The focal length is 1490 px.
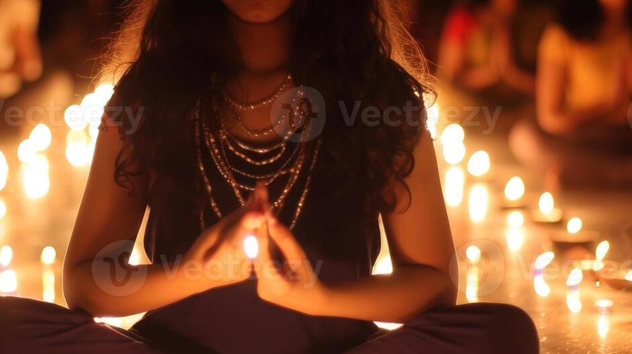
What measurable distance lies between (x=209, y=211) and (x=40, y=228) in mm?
2595

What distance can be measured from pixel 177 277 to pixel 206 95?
408mm

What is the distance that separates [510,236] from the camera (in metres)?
5.06

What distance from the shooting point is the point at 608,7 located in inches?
259

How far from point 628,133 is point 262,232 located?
15.0 ft

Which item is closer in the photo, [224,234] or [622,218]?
[224,234]

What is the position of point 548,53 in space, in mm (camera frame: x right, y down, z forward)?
(1026, -547, 6625)

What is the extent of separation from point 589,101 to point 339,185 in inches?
167

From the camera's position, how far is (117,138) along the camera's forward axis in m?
2.68

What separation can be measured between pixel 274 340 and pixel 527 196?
3.47 meters

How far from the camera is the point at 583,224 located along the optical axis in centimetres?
537

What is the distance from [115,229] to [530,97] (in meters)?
6.18

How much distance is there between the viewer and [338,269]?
266 cm

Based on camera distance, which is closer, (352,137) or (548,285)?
(352,137)

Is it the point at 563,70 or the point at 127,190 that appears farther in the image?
the point at 563,70

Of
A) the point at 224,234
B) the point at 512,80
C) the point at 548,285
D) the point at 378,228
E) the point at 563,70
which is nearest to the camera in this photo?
the point at 224,234

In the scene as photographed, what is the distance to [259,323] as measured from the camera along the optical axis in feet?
8.66

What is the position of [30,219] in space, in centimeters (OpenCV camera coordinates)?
(-103, 15, 537)

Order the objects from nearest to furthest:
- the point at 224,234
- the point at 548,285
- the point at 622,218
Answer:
the point at 224,234
the point at 548,285
the point at 622,218

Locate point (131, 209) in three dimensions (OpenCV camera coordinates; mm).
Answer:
(-335, 59, 2711)

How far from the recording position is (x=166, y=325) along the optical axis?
8.84 ft

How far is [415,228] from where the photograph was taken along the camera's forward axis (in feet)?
8.72

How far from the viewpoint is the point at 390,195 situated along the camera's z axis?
265cm
